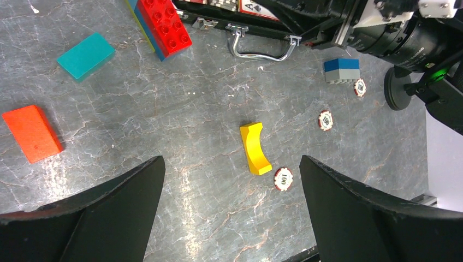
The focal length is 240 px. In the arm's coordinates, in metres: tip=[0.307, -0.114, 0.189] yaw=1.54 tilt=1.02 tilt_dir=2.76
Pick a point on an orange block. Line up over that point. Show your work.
Orange block: pixel (26, 120)
Where the gripper would land: (166, 151)
Offset right in the picture ≈ -0.135 m
Offset up in the picture ≈ 0.032 m
Picture right, in the arm's axes = (cos(yaw), sin(yaw)) = (cos(1.54), sin(1.54)) = (0.031, 1.000)
Picture up, in the arm's axes = (-sin(yaw), cos(yaw)) = (-1.000, 0.031)
Move = offset right × picture right + offset up × picture up = -0.135 × (0.031, 1.000) + 0.032 × (-1.000, 0.031) = (-0.036, -0.134) m
Goal = tip + move = (0.307, -0.114) + (-0.036, -0.134) = (0.271, -0.248) m
Distance to move = √((-0.036)² + (-0.134)²) = 0.139 m
Lined up already (within 0.02 m)? 0.139 ≥ 0.02, so no
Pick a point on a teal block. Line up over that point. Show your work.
Teal block: pixel (81, 61)
Where the gripper would land: (166, 151)
Offset right in the picture ≈ -0.094 m
Offset up in the picture ≈ 0.094 m
Picture right, in the arm's axes = (cos(yaw), sin(yaw)) = (cos(1.54), sin(1.54)) = (0.031, 1.000)
Picture up, in the arm's axes = (-sin(yaw), cos(yaw)) = (-1.000, 0.031)
Move = offset right × picture right + offset up × picture up = -0.094 × (0.031, 1.000) + 0.094 × (-1.000, 0.031) = (-0.097, -0.091) m
Goal = tip + move = (0.307, -0.114) + (-0.097, -0.091) = (0.210, -0.205) m
Distance to move = √((-0.097)² + (-0.091)²) = 0.133 m
Lined up already (within 0.02 m)? 0.133 ≥ 0.02, so no
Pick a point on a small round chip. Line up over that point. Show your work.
Small round chip: pixel (283, 174)
Where the gripper would land: (166, 151)
Offset right in the picture ≈ 0.198 m
Offset up in the picture ≈ -0.044 m
Picture right, in the arm's axes = (cos(yaw), sin(yaw)) = (cos(1.54), sin(1.54)) = (0.031, 1.000)
Picture up, in the arm's axes = (-sin(yaw), cos(yaw)) = (-1.000, 0.031)
Move = offset right × picture right + offset up × picture up = 0.198 × (0.031, 1.000) + (-0.044) × (-1.000, 0.031) = (0.050, 0.197) m
Goal = tip + move = (0.307, -0.114) + (0.050, 0.197) = (0.357, 0.083) m
Distance to move = √(0.050² + 0.197²) = 0.203 m
Lined up already (within 0.02 m)? 0.203 ≥ 0.02, so no
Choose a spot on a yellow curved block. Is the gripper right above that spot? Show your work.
Yellow curved block: pixel (259, 164)
Where the gripper would land: (166, 151)
Offset right in the picture ≈ 0.137 m
Offset up in the picture ≈ -0.022 m
Picture right, in the arm's axes = (cos(yaw), sin(yaw)) = (cos(1.54), sin(1.54)) = (0.031, 1.000)
Picture up, in the arm's axes = (-sin(yaw), cos(yaw)) = (-1.000, 0.031)
Move = offset right × picture right + offset up × picture up = 0.137 × (0.031, 1.000) + (-0.022) × (-1.000, 0.031) = (0.026, 0.136) m
Goal = tip + move = (0.307, -0.114) + (0.026, 0.136) = (0.333, 0.022) m
Distance to move = √(0.026² + 0.136²) = 0.138 m
Lined up (within 0.02 m)? 0.138 ≥ 0.02, so no
